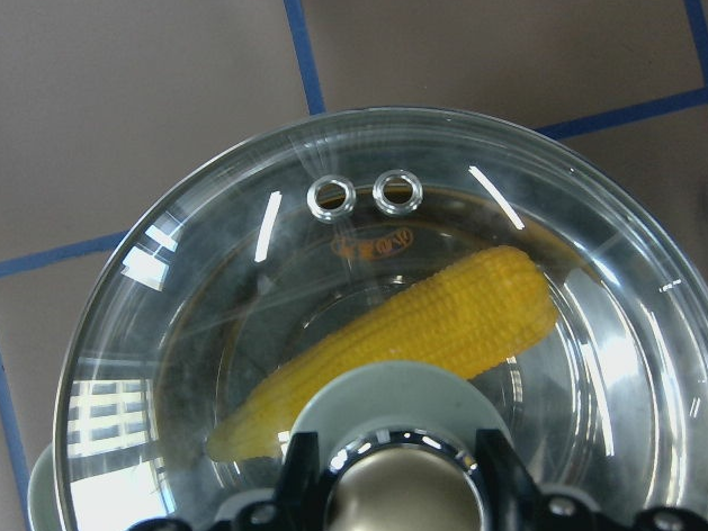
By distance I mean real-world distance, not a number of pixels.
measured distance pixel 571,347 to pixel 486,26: 0.204 m
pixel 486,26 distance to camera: 0.320 m
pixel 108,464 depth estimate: 0.194 m
